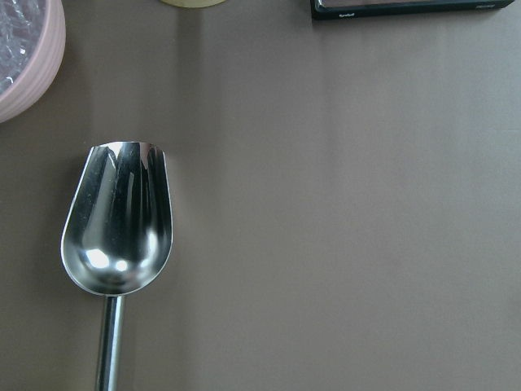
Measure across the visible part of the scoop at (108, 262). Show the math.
Actual size ≈ 8.9 cm
Opposite edges: (60, 248), (155, 277)
Apparent size = √((155 - 60)² + (277 - 248)²) = 99 px
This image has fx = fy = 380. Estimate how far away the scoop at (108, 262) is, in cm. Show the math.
Distance = focal length × actual size / apparent size = 380 × 8.9 / 99 = 34.2 cm
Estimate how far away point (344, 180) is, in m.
0.39
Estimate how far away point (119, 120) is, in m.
0.38
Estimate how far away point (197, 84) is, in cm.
38.9
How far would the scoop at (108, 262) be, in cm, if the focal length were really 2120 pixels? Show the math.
Distance = focal length × actual size / apparent size = 2120 × 8.9 / 99 = 190.6 cm
